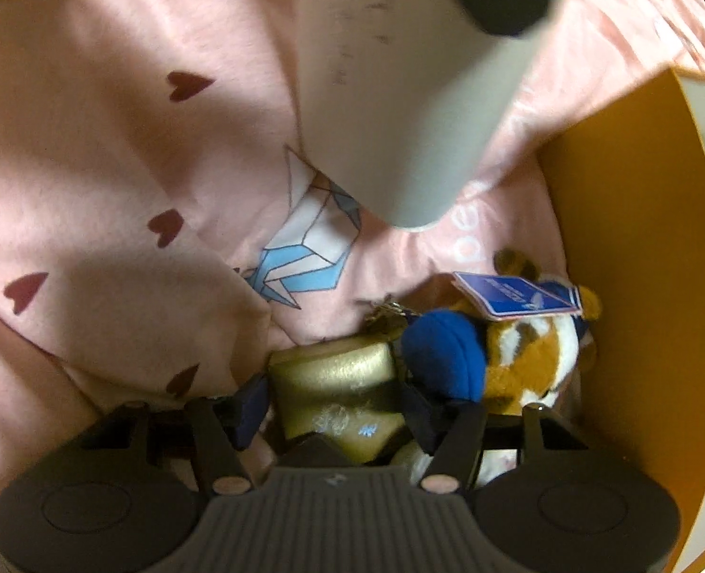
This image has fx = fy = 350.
Give me the depth of the small gold box at pixel (338, 382). In inches, please. Roughly is fine. Tell me briefly.

Maybe 5 in.

From the camera, how far is the surface at (319, 339)? In inches, please. Roughly is fine. Answer in a sentence.

It's roughly 6 in from the lens.

Is the surface at (171, 447) nearer the camera than the surface at (576, 492), or is it the reverse? Answer in a sentence.

The nearer one is the surface at (576, 492).

Distance of the surface at (382, 519) from the lens? In inches, please. Roughly is fine. Tell me briefly.

Roughly 2 in from the viewpoint.

Is the surface at (536, 453) less than 3.5 in away from where the picture was taken?

Yes

